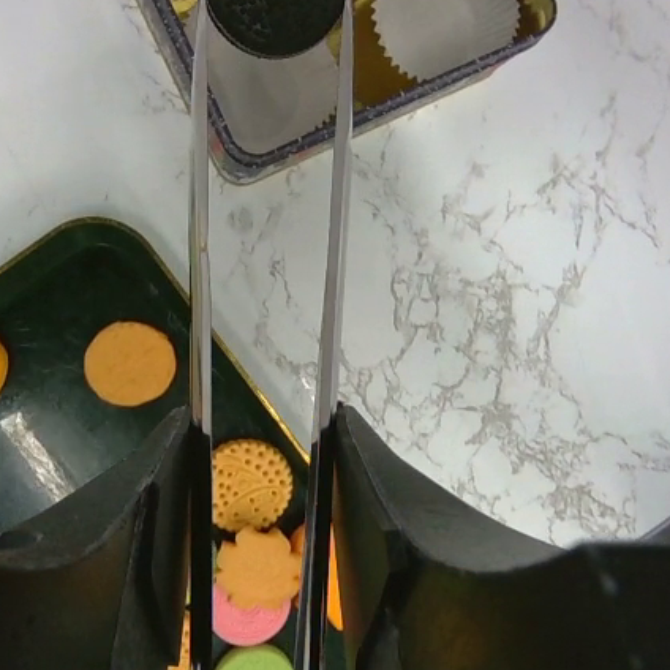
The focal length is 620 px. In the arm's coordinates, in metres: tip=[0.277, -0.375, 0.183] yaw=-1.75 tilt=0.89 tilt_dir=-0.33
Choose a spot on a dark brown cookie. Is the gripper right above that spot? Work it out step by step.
Dark brown cookie: at (275, 2)
Going straight down, the gripper lands at: (209, 381)
Gap right in the picture ≈ 0.010 m
Gap up in the picture ≈ 0.120 m
Picture right, in the arm's axes = (cos(yaw), sin(yaw)) = (cos(-1.75), sin(-1.75)) = (-0.178, -0.984)
Picture up, in the arm's axes = (-sin(yaw), cos(yaw)) = (0.984, -0.178)
Move = gap right × picture right + gap up × picture up = 0.010 × (-0.178, -0.984) + 0.120 × (0.984, -0.178) = (0.116, -0.031) m
Goal = tip + move = (0.277, -0.375) + (0.116, -0.031) = (0.393, -0.406) m
Distance to move = √(0.116² + (-0.031)²) = 0.120 m
Lined up (within 0.02 m)? 0.120 ≥ 0.02, so no
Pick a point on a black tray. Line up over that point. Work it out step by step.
Black tray: at (57, 422)
Going straight down, the gripper lands at: (209, 381)
Gap right in the picture ≈ -0.075 m
Gap up in the picture ≈ -0.019 m
Picture right, in the arm's axes = (cos(yaw), sin(yaw)) = (cos(-1.75), sin(-1.75)) = (-0.178, -0.984)
Picture up, in the arm's axes = (-sin(yaw), cos(yaw)) = (0.984, -0.178)
Move = gap right × picture right + gap up × picture up = -0.075 × (-0.178, -0.984) + (-0.019) × (0.984, -0.178) = (-0.005, 0.077) m
Goal = tip + move = (0.277, -0.375) + (-0.005, 0.077) = (0.272, -0.298) m
Distance to move = √((-0.005)² + 0.077²) = 0.077 m
Already lined up (within 0.02 m)? 0.077 ≥ 0.02, so no
